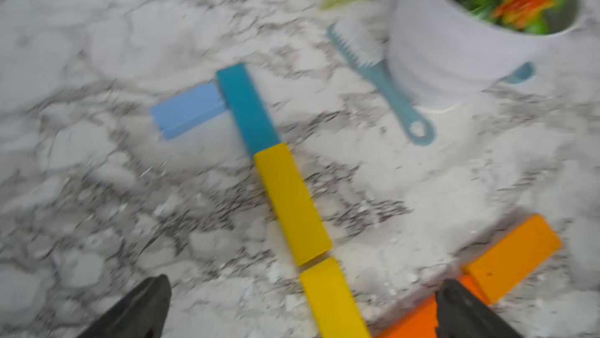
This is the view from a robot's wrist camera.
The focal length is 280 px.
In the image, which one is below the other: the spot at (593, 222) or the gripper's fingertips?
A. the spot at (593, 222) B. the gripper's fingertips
B
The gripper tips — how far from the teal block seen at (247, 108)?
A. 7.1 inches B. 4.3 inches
A
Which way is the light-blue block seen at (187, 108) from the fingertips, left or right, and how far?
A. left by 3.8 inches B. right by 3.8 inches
A
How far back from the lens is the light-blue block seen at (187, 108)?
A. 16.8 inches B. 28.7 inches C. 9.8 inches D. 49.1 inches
C
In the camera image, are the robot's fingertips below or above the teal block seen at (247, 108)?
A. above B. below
B
